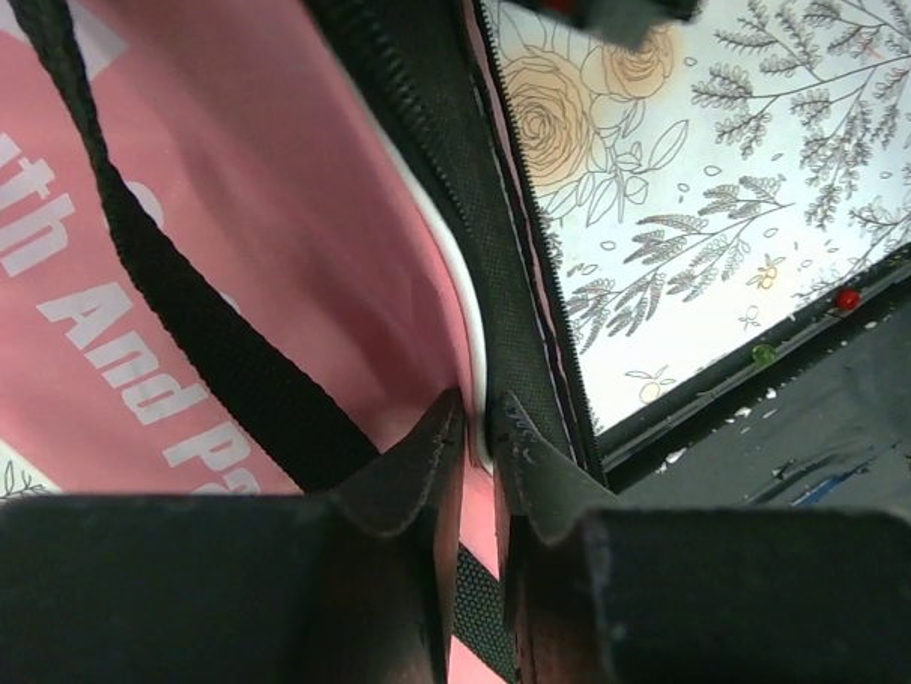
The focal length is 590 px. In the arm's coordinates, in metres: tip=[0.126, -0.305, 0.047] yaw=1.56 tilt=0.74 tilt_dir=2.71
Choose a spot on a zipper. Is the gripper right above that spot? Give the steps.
Zipper: at (543, 382)
Where the gripper would land: (475, 404)
Offset right in the image ≈ 0.028 m
Offset up in the image ≈ -0.002 m
Image right, in the arm's axes = (cos(yaw), sin(yaw)) = (cos(1.56), sin(1.56)) = (0.011, 1.000)
Image up, in the arm's axes = (-sin(yaw), cos(yaw)) = (-1.000, 0.011)
Move = offset right × image right + offset up × image up = 0.028 × (0.011, 1.000) + (-0.002) × (-1.000, 0.011) = (0.002, 0.028) m
New position = tip + move = (0.126, -0.305) + (0.002, 0.028) = (0.128, -0.277) m
Length of the move = √(0.002² + 0.028²) = 0.028 m
Lined up (within 0.02 m)? 0.028 ≥ 0.02, so no
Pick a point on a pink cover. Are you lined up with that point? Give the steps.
Pink cover: at (242, 136)
Where the gripper would land: (475, 404)
Offset right in the image ≈ -0.052 m
Offset up in the image ≈ 0.063 m
Image right, in the arm's axes = (cos(yaw), sin(yaw)) = (cos(1.56), sin(1.56)) = (0.011, 1.000)
Image up, in the arm's axes = (-sin(yaw), cos(yaw)) = (-1.000, 0.011)
Move = offset right × image right + offset up × image up = -0.052 × (0.011, 1.000) + 0.063 × (-1.000, 0.011) = (-0.064, -0.051) m
New position = tip + move = (0.126, -0.305) + (-0.064, -0.051) = (0.062, -0.356) m
Length of the move = √((-0.064)² + (-0.051)²) = 0.082 m
Lined up (within 0.02 m)? 0.082 ≥ 0.02, so no
